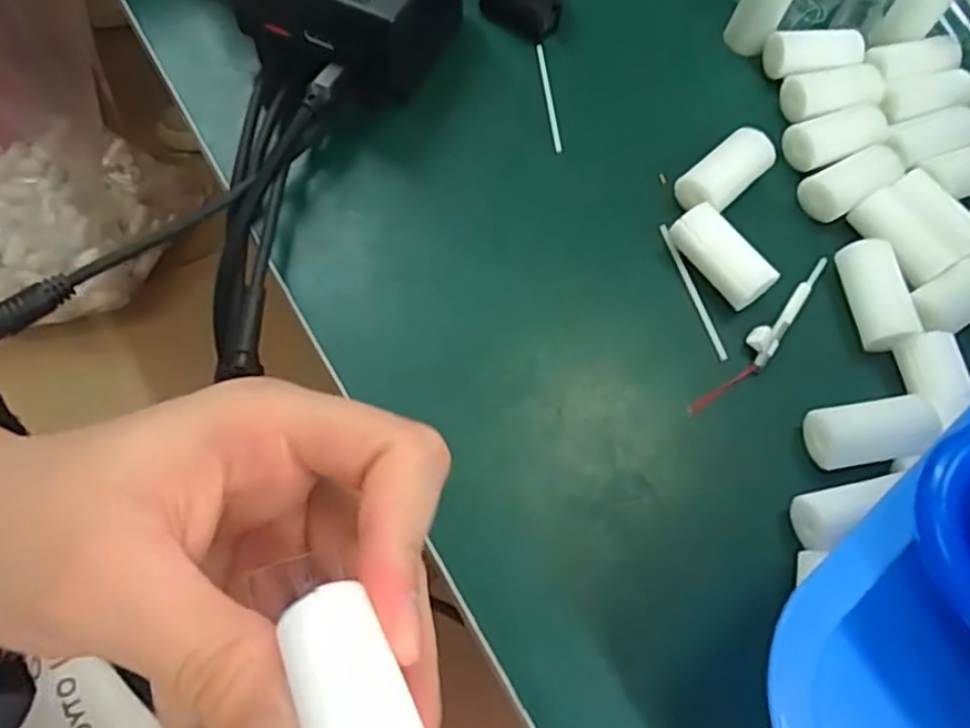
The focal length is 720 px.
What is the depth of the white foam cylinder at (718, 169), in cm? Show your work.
Opposite edges: (681, 209), (767, 136)
Physical span ≈ 4.6 cm
Span in pixels = √((767 − 681)² + (209 − 136)²) = 113 px
Depth = focal length × physical span / span in pixels = 720 × 4.6 / 113 = 29.3 cm
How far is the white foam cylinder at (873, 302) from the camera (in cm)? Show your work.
Opposite edges: (851, 242), (891, 350)
Physical span ≈ 4.3 cm
Span in pixels = √((891 − 851)² + (350 − 242)²) = 115 px
Depth = focal length × physical span / span in pixels = 720 × 4.3 / 115 = 26.9 cm
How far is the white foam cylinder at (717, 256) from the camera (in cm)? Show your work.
Opposite edges: (683, 213), (761, 296)
Physical span ≈ 4.4 cm
Span in pixels = √((761 − 683)² + (296 − 213)²) = 114 px
Depth = focal length × physical span / span in pixels = 720 × 4.4 / 114 = 27.8 cm
